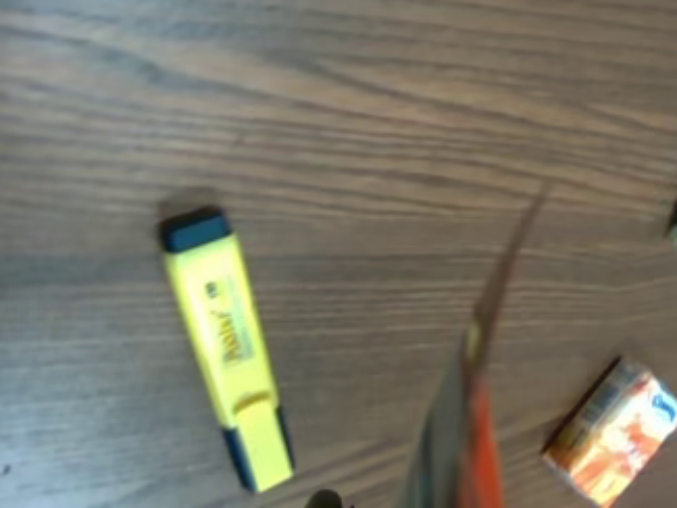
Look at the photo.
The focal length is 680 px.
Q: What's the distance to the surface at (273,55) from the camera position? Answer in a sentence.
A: Looking through the camera, the surface at (273,55) is about 23.7 centimetres away.
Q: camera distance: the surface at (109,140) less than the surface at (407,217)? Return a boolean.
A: True
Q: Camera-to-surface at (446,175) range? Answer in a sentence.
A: The estimated depth of the surface at (446,175) from the camera is 28.5 centimetres.
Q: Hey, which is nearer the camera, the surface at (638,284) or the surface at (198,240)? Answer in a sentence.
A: Looking at the surface at (638,284) and the surface at (198,240), the camera sits closer to the surface at (198,240).
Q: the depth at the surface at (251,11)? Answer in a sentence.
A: The z-distance from the camera to the surface at (251,11) is 23.0 centimetres.
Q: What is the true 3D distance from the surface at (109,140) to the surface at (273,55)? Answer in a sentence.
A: Measured point to point, the surface at (109,140) and the surface at (273,55) are 6.2 centimetres apart.
